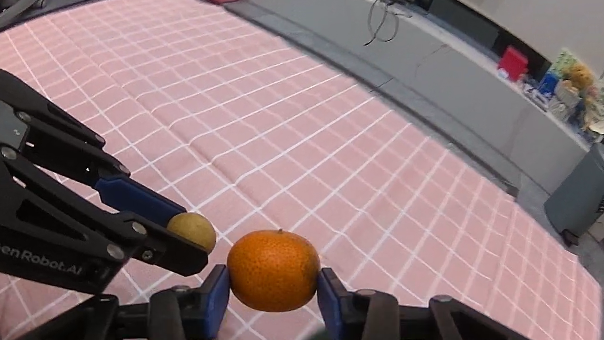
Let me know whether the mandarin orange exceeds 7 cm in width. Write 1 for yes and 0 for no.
0
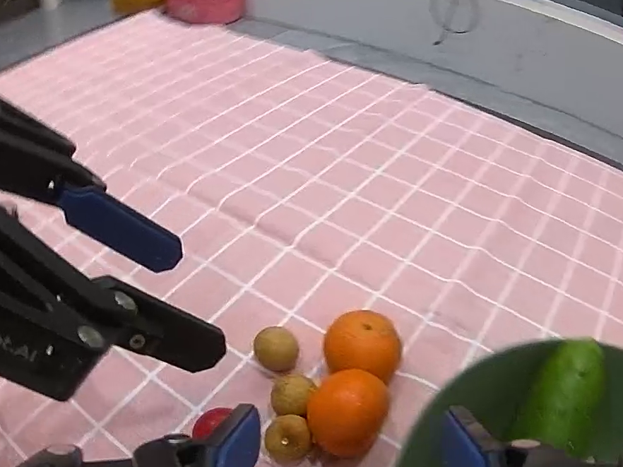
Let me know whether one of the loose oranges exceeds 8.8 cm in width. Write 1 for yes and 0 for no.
0
